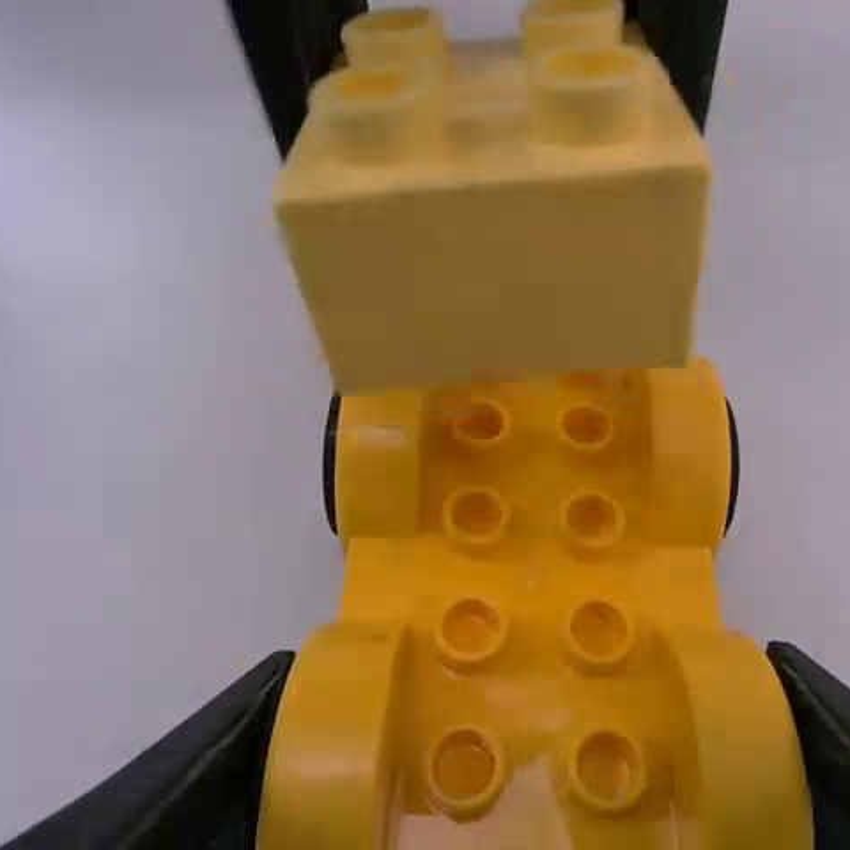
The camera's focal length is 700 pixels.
how much up/down does the arm need to go, in the end effector's frame, to face the block at (494, 202) straight on
=> 6.5cm up.
Relative to the gripper, how far over to the left or right is the block at (494, 202)?
=> 0.3cm left.
